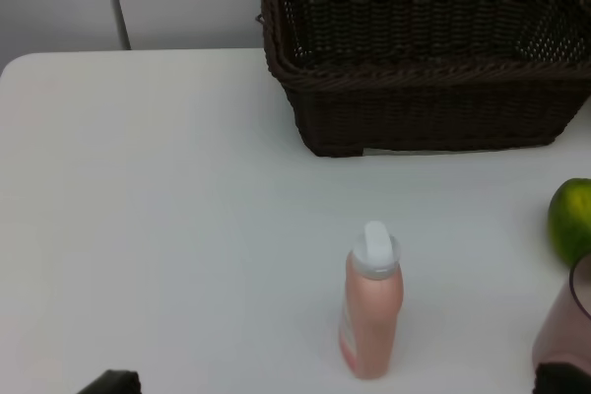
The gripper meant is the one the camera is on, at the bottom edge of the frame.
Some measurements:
Measured against the bottle and the dark brown basket seen at (381, 74), the gripper tips sit closer to the bottle.
The mauve cup lies roughly 0.26 m from the fingertips.
Measured left/right from the fingertips, the green fruit sits 0.19 m right.
The approach depth from the fingertips to the green fruit is about 0.31 m.
